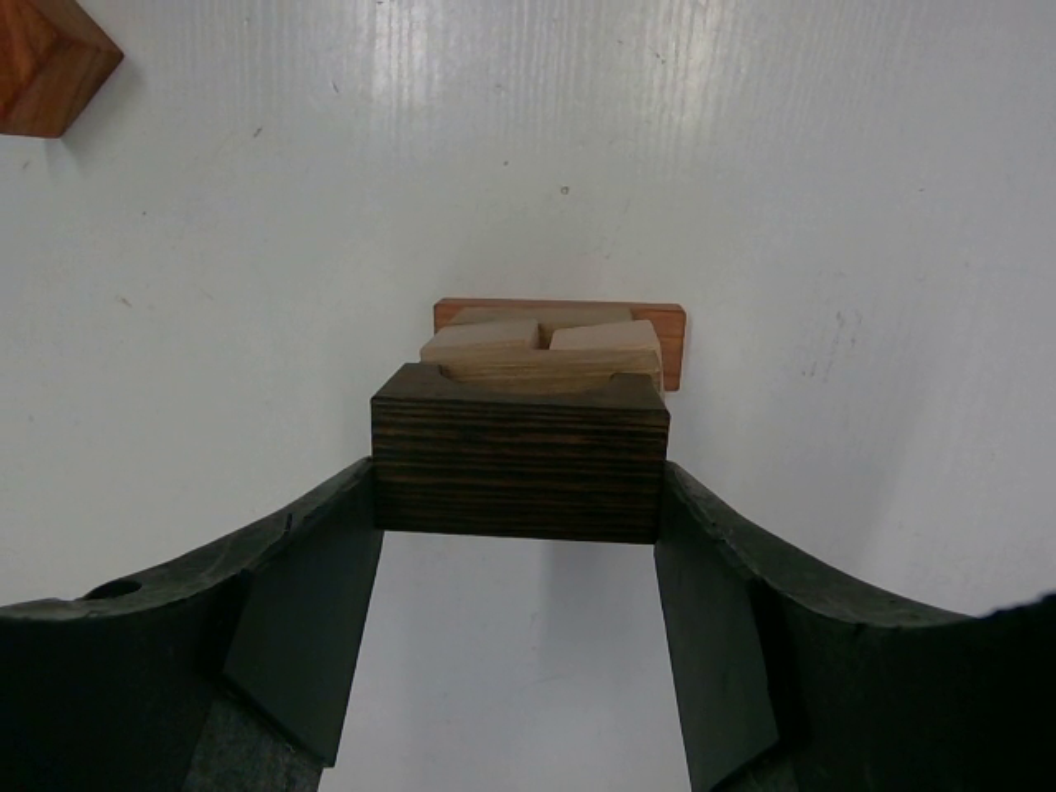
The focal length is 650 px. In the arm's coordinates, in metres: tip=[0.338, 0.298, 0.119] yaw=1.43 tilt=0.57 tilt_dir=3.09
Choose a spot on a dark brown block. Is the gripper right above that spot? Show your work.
Dark brown block: at (520, 471)
Going straight down, the gripper lands at: (518, 472)
Offset right in the picture ≈ 0.002 m
Offset up in the picture ≈ 0.007 m
Picture right, in the arm's axes = (cos(yaw), sin(yaw)) = (cos(1.43), sin(1.43)) = (0.140, 0.990)
Picture up, in the arm's axes = (-sin(yaw), cos(yaw)) = (-0.990, 0.140)
Move = offset right × picture right + offset up × picture up = 0.002 × (0.140, 0.990) + 0.007 × (-0.990, 0.140) = (-0.007, 0.003) m
Target = tip + move = (0.338, 0.298) + (-0.007, 0.003) = (0.331, 0.301) m
Length of the move = √((-0.007)² + 0.003²) = 0.008 m
Lined up (within 0.02 m)? 0.008 < 0.02, so yes
